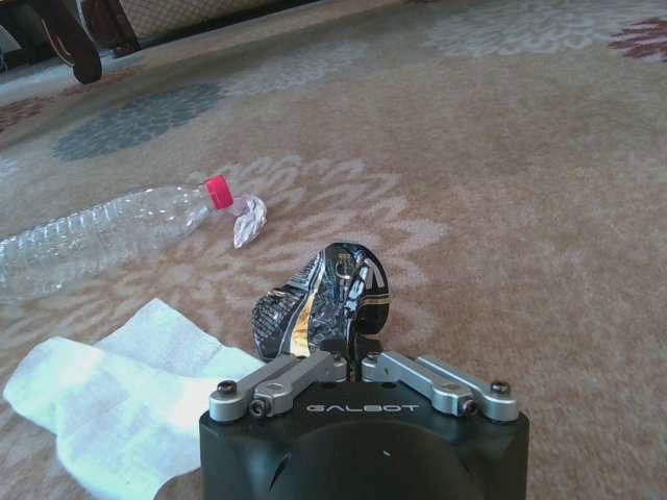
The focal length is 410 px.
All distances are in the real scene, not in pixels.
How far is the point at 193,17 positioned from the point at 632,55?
1.695 meters

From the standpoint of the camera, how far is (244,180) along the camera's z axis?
480mm

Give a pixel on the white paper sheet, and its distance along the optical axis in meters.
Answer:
[116, 390], 0.250 meters

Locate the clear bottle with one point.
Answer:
(99, 235)

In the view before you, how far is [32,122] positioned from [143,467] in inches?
48.11

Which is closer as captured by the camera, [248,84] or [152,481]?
[152,481]

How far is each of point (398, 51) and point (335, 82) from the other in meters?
0.158

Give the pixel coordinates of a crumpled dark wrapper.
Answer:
[325,302]

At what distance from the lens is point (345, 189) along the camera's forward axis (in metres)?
0.408

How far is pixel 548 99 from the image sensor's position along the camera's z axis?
0.455 meters

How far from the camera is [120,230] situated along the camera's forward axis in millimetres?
372

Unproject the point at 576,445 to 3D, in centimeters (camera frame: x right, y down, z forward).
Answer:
(11.1, 8.6, 18.0)

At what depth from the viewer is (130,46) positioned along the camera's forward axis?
5.797 feet

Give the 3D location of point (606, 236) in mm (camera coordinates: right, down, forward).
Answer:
(187, -11, 273)

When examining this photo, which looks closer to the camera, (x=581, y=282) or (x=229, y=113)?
(x=581, y=282)

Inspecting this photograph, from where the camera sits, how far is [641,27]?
0.556m

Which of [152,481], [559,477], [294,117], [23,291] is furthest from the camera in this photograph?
[294,117]

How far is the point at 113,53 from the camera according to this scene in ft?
5.987

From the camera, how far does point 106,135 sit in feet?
2.604

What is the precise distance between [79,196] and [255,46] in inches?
31.65
